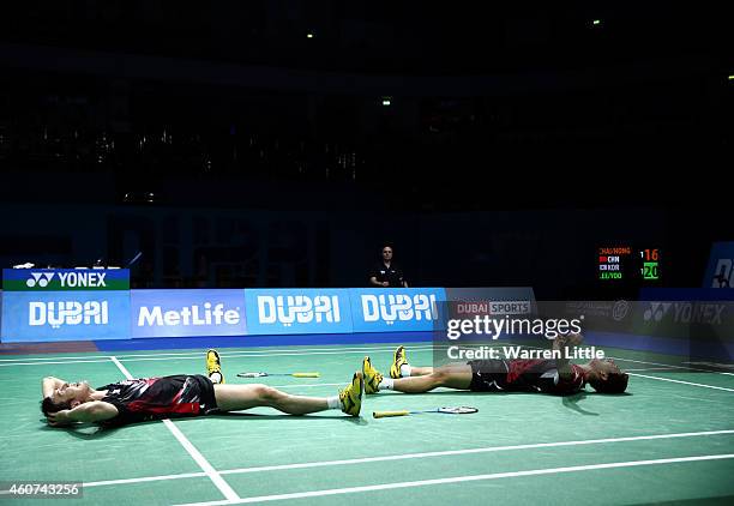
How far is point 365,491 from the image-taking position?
539 cm

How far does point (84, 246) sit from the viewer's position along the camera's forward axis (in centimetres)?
2547

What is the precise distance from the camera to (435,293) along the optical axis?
1848 centimetres

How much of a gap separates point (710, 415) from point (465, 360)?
17.4 ft

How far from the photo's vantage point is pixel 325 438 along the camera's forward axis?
711 cm

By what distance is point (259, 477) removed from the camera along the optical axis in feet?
18.8

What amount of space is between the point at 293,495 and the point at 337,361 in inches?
311

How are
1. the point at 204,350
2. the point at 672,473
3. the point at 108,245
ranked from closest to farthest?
1. the point at 672,473
2. the point at 204,350
3. the point at 108,245

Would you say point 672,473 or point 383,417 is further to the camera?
point 383,417

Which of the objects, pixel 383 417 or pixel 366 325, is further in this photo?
pixel 366 325

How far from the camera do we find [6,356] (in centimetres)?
1332

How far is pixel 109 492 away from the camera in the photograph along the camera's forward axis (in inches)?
209

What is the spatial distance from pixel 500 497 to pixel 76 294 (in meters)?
12.5

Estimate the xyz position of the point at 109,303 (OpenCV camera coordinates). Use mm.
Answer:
(-5263, 1043, 15938)

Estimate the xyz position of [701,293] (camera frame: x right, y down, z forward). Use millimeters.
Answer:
(6284, 756, 14656)

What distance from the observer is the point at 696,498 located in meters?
5.28

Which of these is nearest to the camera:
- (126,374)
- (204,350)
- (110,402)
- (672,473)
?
(672,473)

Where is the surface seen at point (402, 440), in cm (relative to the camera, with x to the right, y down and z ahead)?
(32, 169, 702)

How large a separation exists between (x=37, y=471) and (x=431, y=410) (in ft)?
13.7

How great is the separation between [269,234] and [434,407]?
20.2 metres

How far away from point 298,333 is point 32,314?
5.33 metres

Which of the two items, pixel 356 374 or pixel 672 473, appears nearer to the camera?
pixel 672 473

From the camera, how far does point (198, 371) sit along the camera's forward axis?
11.9 metres
